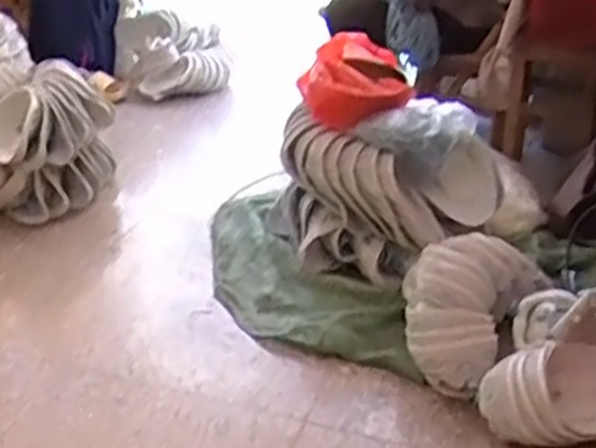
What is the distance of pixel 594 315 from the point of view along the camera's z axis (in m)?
1.36

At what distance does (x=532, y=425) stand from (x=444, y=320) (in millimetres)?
230

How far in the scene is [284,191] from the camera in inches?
77.34

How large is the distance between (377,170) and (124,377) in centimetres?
62.7

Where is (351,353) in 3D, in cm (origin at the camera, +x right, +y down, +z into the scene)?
(9.7, 23.3, 149.1)

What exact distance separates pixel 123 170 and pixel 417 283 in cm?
128.5

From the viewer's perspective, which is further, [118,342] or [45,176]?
[45,176]

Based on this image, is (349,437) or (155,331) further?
(155,331)

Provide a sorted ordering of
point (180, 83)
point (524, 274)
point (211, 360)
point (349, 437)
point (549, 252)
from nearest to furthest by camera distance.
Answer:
point (349, 437) → point (211, 360) → point (524, 274) → point (549, 252) → point (180, 83)

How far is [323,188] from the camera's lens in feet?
5.67

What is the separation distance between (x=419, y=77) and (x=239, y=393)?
1.62m

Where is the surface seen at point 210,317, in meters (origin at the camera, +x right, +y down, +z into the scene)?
(-0.170, 0.181, 1.600)

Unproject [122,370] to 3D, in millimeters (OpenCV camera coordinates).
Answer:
(-304, 253, 1437)

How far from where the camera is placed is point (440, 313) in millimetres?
1396

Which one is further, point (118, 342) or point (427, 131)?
point (427, 131)

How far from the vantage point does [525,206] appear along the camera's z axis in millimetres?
1961

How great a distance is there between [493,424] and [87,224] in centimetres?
107.1

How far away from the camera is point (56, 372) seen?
1420mm

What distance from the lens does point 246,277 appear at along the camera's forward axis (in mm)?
1707

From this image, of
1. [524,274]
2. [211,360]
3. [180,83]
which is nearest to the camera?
[211,360]

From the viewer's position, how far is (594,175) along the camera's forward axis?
2015 mm

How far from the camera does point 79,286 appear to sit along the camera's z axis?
1.67m

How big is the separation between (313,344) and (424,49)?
137.8 cm
